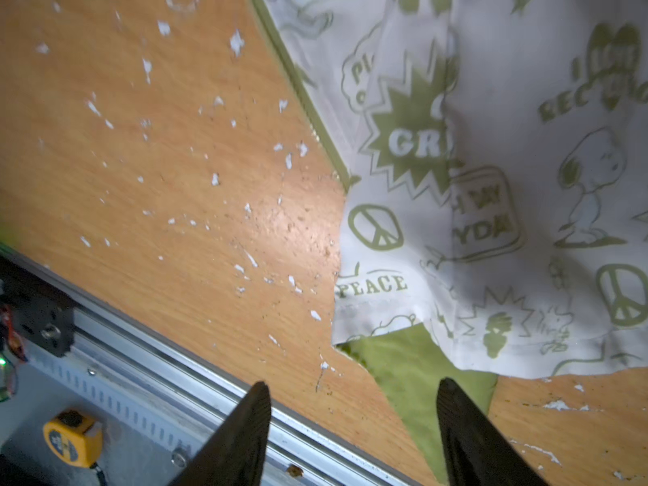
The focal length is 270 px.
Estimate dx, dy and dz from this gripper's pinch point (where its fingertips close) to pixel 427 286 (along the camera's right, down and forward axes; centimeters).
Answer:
(4.6, -2.9, 4.1)

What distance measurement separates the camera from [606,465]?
16.2cm

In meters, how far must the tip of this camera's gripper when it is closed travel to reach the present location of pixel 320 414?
0.162

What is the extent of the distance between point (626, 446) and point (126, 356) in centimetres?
40.5

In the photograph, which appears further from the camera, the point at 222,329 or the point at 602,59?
the point at 222,329

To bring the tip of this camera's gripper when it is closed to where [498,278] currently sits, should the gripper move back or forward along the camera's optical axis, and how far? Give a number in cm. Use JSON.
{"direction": "forward", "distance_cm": 2.1}

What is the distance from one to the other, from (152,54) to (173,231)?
0.111m

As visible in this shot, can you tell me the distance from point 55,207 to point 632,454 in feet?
1.517

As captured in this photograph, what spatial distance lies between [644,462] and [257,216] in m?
0.289

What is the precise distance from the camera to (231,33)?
16.1cm

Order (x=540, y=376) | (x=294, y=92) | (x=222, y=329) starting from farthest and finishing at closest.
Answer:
(x=222, y=329)
(x=294, y=92)
(x=540, y=376)

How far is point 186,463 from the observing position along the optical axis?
293 millimetres

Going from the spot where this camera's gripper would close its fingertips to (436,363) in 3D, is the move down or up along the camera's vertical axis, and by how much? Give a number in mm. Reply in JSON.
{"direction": "down", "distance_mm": 28}

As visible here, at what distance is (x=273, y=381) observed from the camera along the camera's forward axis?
237 mm

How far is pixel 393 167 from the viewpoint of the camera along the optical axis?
0.117 metres

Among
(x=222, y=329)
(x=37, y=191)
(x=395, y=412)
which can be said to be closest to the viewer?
(x=395, y=412)

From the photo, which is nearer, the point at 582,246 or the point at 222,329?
the point at 582,246

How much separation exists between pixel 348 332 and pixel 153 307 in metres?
0.183

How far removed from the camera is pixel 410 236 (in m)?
0.124

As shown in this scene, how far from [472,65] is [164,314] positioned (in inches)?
11.03

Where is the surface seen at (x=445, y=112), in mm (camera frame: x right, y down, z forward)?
(50, -50, 107)

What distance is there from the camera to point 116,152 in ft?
0.712

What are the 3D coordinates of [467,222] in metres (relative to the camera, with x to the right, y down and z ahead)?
(0.064, -0.008, 0.115)

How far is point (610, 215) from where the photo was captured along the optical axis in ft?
0.401

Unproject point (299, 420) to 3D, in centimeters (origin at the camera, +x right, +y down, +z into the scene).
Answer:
(-1.9, 14.5, 24.1)

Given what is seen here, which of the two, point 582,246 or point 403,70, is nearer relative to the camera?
point 403,70

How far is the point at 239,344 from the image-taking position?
0.777ft
